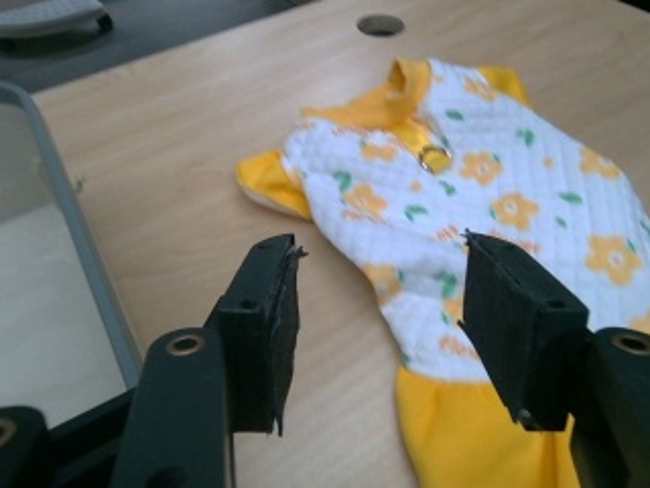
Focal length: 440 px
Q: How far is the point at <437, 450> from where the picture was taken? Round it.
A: ~20 centimetres
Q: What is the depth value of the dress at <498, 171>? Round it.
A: ~30 centimetres
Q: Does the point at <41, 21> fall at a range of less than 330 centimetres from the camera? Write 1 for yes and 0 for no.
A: 1
